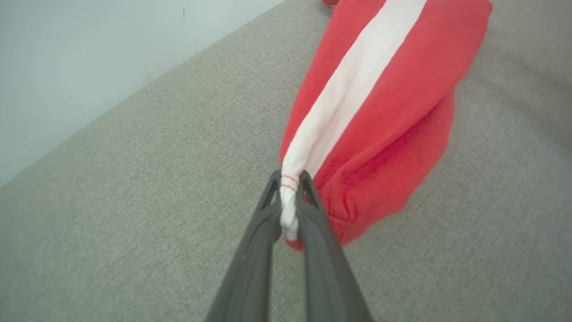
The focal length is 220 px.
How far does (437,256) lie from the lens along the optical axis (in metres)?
0.136

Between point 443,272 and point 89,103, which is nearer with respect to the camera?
point 443,272

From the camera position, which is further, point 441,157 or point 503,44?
point 503,44

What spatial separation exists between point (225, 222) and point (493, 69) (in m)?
0.281

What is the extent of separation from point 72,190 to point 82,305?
0.355 feet

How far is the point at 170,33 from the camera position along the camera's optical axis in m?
0.384

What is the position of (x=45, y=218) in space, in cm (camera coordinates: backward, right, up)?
(-18.2, -21.7, -4.3)

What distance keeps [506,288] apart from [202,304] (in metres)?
0.189

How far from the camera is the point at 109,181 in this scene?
190 mm

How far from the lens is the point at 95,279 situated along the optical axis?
0.148m

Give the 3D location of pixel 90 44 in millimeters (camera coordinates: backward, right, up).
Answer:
(-319, -305, 196)

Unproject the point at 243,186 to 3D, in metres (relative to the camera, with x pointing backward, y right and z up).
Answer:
(-0.168, -0.034, -0.012)

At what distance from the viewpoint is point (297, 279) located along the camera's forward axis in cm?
13.5

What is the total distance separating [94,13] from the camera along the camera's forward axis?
0.989ft

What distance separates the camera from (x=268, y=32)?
27.8 cm

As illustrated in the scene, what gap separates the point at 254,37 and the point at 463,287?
32.6cm

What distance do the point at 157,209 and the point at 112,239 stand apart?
4.0cm

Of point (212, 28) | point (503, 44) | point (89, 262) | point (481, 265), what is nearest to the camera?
point (481, 265)

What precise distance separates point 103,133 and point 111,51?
0.692 feet

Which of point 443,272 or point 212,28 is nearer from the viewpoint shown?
point 443,272

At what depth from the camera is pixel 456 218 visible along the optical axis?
144 millimetres

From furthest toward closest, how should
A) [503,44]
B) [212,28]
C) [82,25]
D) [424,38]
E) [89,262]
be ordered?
[212,28] → [82,25] → [503,44] → [424,38] → [89,262]

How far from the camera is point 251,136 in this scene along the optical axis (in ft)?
0.626
